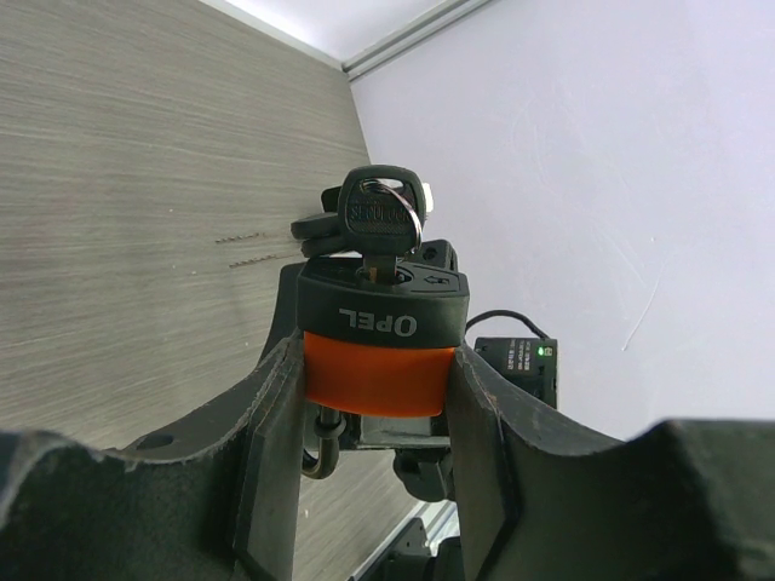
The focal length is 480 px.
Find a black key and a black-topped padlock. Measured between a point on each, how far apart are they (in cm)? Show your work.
Black key: pixel (384, 217), depth ≈ 12.1 cm
Black-topped padlock: pixel (378, 364), depth ≈ 12.6 cm
Gap in the image plane ≈ 3.8 cm
Depth gap = 12.6 − 12.1 = 0.5 cm
Total distance = √(gap in the image plane² + depth gap²) = √(3.8² + 0.5²) = 3.8 cm
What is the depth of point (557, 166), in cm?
73.0
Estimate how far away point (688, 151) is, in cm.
64.7
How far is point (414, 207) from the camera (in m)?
0.122
